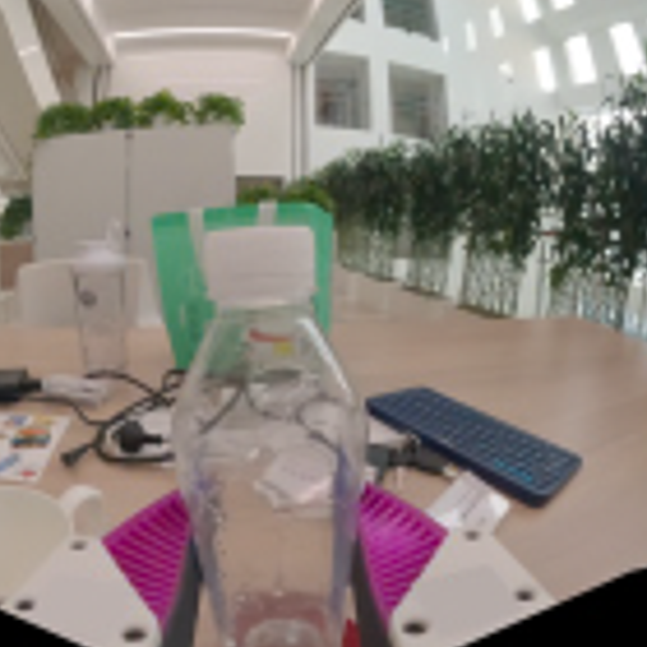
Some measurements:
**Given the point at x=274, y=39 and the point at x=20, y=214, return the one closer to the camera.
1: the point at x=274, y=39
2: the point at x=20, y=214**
2: the point at x=20, y=214

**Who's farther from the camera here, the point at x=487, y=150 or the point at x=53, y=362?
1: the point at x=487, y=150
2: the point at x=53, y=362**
1: the point at x=487, y=150

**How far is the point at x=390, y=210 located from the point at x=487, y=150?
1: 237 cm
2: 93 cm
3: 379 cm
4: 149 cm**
4: 149 cm

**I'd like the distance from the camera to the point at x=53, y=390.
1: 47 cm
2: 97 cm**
1: 47 cm

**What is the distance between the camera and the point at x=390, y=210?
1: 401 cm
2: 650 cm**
1: 401 cm

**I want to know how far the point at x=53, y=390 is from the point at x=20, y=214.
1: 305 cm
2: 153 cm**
1: 305 cm

